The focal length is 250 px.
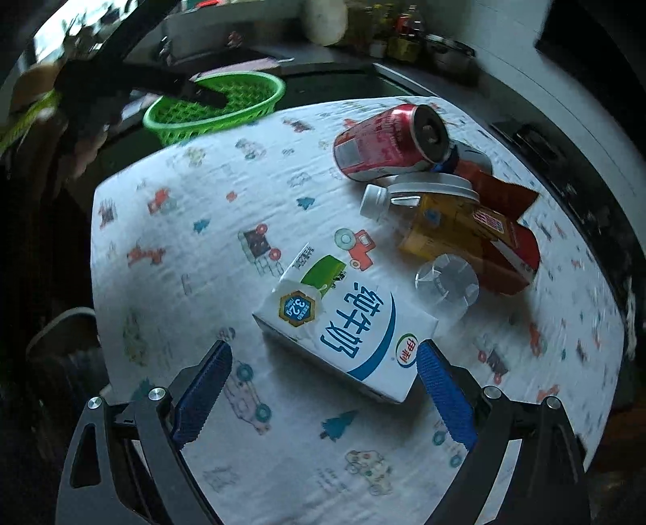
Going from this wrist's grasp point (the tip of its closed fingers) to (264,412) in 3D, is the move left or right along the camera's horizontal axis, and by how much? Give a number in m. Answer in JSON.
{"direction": "left", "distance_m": 0.042}

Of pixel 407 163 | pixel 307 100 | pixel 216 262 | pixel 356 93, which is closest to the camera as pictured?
pixel 407 163

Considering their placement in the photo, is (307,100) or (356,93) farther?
(356,93)

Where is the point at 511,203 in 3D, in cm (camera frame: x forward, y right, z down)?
(17.9, 18.1, -6.8)

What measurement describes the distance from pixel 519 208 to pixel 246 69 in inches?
26.59

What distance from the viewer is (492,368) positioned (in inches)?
7.09

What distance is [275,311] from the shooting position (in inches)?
5.72

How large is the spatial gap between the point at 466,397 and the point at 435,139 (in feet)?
0.619

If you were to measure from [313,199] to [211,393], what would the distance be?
8.04 inches

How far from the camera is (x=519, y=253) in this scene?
0.541 feet

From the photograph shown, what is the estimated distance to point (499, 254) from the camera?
0.169 meters

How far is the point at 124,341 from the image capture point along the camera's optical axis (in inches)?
6.18

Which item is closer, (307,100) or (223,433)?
(223,433)

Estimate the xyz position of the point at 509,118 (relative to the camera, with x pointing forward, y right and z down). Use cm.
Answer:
(62.7, 74.7, -62.4)

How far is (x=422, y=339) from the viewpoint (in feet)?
0.481

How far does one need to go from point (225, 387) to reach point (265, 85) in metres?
0.530

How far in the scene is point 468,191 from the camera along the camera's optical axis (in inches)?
6.69

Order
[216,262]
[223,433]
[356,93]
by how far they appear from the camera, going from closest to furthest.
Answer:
1. [223,433]
2. [216,262]
3. [356,93]

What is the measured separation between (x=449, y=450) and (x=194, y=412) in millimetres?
192

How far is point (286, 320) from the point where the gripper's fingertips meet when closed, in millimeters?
28

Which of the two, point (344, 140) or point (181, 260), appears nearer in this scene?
point (181, 260)

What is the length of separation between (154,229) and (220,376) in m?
0.192

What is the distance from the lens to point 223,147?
274 mm

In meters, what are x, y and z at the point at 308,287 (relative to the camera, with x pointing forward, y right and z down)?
(0.154, -0.009, 0.008)

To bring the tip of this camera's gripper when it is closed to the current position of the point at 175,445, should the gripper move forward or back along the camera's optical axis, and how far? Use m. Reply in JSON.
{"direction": "back", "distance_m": 0.080}

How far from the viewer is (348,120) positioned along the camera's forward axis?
0.331 meters

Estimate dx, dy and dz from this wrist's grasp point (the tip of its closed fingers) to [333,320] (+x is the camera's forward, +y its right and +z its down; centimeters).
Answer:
(1.8, 0.6, -0.9)
